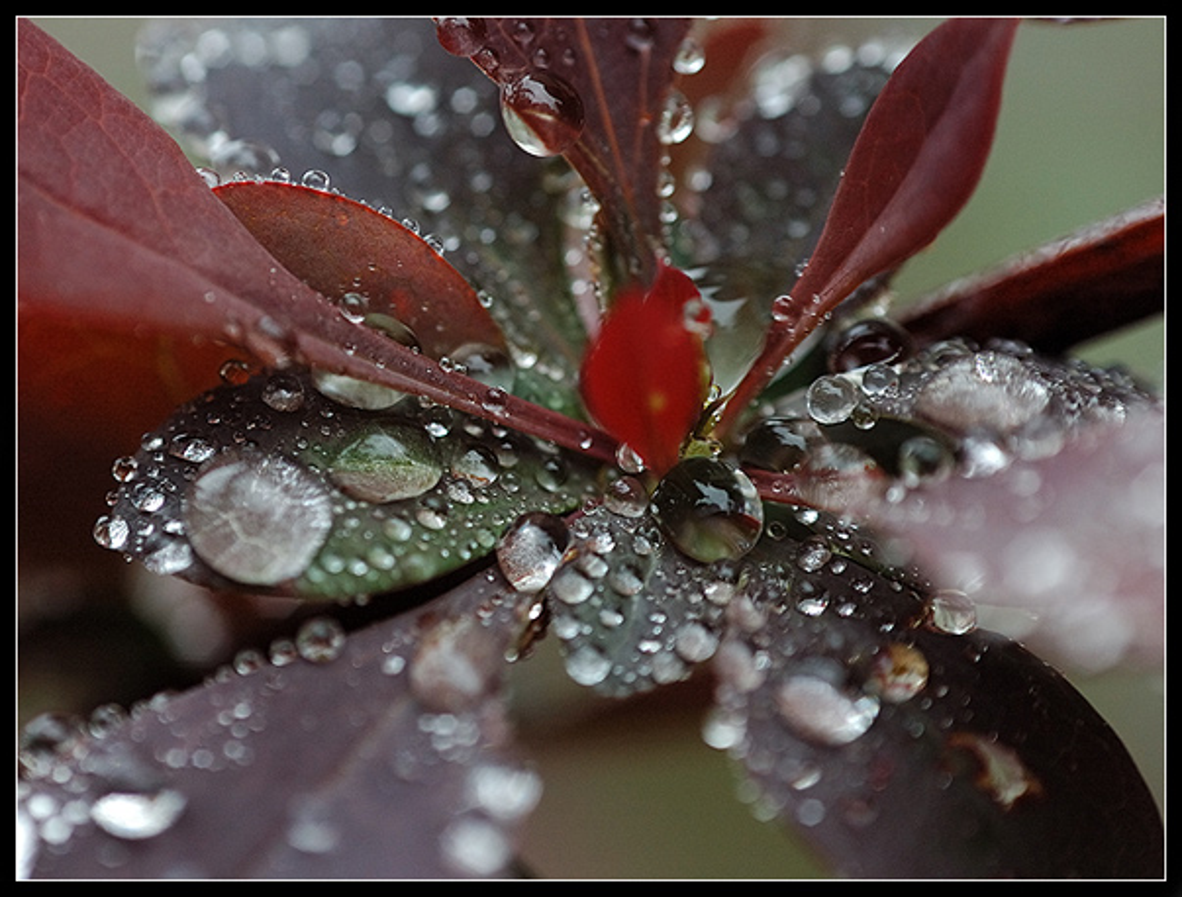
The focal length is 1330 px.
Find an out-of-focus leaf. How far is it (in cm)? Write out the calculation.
Location: (300, 762)
Endpoints: (18, 825), (504, 715)
Size in pixels = sqrt((504 - 18)^2 + (825 - 715)^2) = 498 px
True size: about 1.4 cm
Depth = focal length * true size / size in pixels = 1330 * 1.4 / 498 = 3.7 cm
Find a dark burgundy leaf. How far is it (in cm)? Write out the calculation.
Location: (189, 251)
Endpoints: (24, 145), (606, 457)
Size in pixels = sqrt((606 - 24)^2 + (457 - 145)^2) = 660 px
True size: about 1.8 cm
Depth = focal length * true size / size in pixels = 1330 * 1.8 / 660 = 3.6 cm
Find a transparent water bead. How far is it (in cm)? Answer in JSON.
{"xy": [257, 518], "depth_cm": 3.7}
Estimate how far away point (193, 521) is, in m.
0.036
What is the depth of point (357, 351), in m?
0.038
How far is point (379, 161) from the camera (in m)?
0.048
